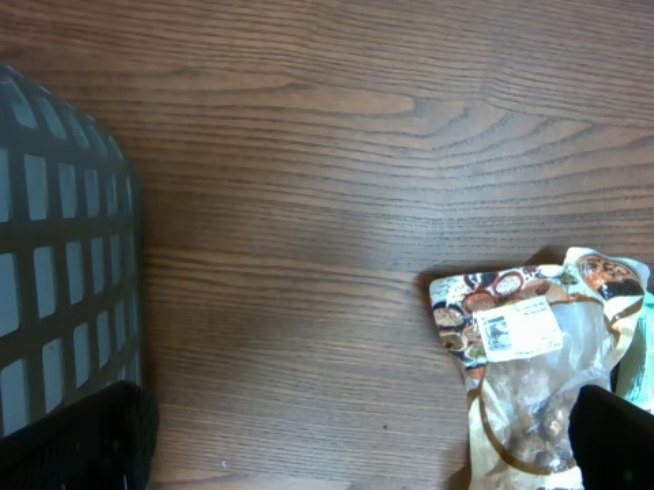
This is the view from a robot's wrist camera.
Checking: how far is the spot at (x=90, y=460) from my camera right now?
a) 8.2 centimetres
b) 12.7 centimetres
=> a) 8.2 centimetres
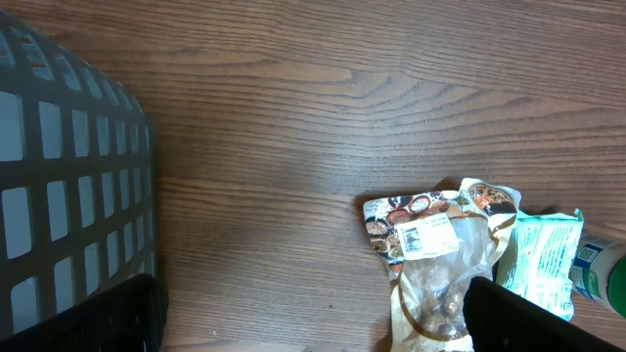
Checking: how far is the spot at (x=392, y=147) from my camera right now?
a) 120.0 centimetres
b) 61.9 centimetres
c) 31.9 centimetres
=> c) 31.9 centimetres
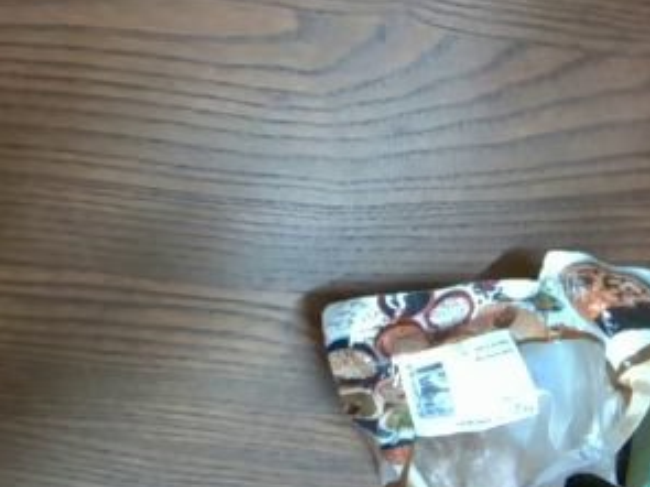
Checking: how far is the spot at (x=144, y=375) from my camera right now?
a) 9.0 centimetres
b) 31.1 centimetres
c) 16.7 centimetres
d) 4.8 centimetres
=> b) 31.1 centimetres
